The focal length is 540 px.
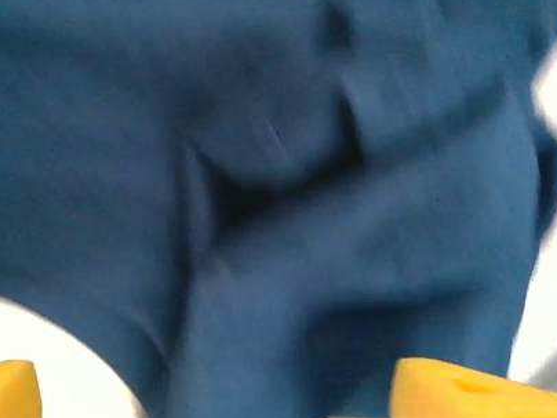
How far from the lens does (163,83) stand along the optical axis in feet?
0.592

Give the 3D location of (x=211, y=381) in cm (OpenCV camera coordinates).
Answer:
(-2.2, 5.7, 18.1)

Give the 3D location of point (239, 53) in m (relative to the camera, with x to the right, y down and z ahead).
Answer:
(-0.014, -0.057, 0.196)

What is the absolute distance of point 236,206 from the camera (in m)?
0.197

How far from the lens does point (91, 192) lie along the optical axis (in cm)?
16.7

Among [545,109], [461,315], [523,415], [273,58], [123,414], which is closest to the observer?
[523,415]

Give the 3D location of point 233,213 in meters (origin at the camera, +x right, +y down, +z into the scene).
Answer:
(-0.017, 0.001, 0.197)

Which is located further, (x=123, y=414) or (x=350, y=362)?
(x=350, y=362)

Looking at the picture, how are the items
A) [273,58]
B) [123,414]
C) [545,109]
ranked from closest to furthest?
1. [123,414]
2. [273,58]
3. [545,109]

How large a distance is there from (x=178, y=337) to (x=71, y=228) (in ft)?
0.173

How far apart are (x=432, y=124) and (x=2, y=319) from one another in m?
0.179

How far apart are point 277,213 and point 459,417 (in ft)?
0.435

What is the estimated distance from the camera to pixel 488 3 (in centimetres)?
27.9

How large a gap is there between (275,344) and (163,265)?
0.048m

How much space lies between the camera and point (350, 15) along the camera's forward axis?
221mm

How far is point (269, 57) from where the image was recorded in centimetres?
20.2

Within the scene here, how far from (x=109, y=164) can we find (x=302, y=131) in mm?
75

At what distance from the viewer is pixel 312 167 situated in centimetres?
21.0

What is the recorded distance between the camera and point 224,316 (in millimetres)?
181

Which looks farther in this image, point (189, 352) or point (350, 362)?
point (350, 362)

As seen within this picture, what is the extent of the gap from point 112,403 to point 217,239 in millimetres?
65

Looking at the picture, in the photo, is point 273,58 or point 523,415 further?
point 273,58

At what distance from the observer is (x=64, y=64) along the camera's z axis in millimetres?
162
